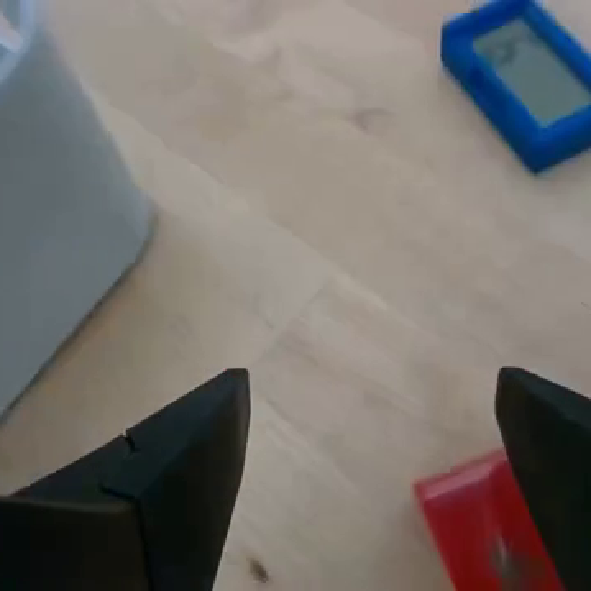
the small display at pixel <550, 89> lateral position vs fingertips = right: 6.3 cm
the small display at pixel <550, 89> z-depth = 16.9 cm
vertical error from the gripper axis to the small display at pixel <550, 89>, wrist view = up: 6.0 cm
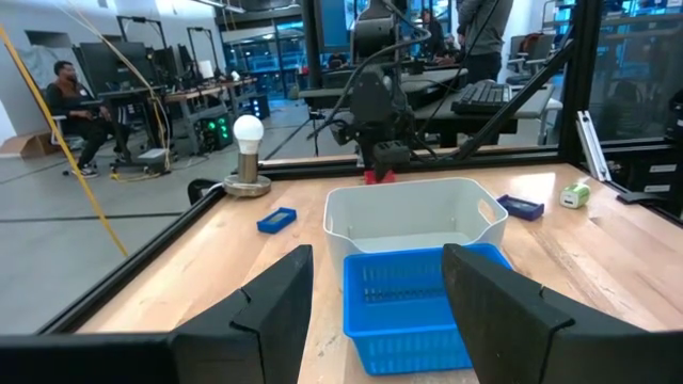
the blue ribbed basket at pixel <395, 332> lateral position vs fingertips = right: 2.7 cm
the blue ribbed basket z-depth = 25.0 cm
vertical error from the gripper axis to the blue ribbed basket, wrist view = down: 12.3 cm
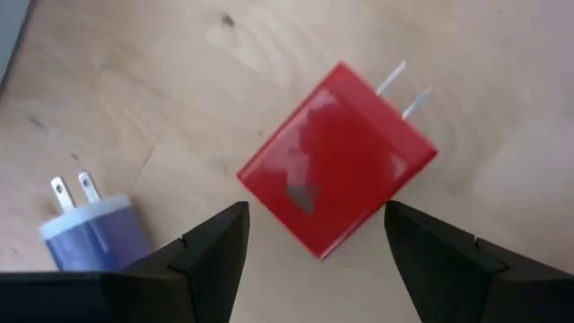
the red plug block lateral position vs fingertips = right: 0.8 cm
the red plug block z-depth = 9.5 cm
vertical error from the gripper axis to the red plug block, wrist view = up: 2.6 cm
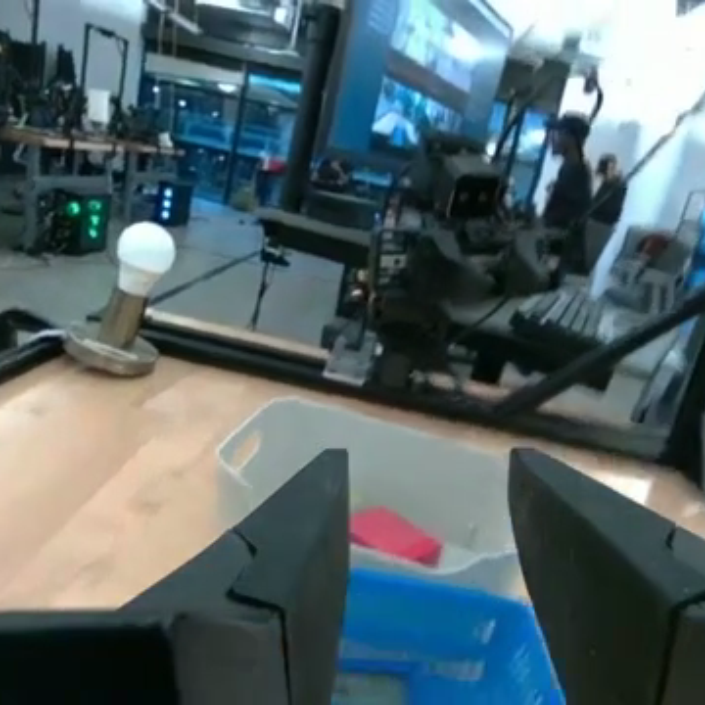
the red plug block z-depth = 43.4 cm
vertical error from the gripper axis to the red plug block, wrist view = down: 20.2 cm
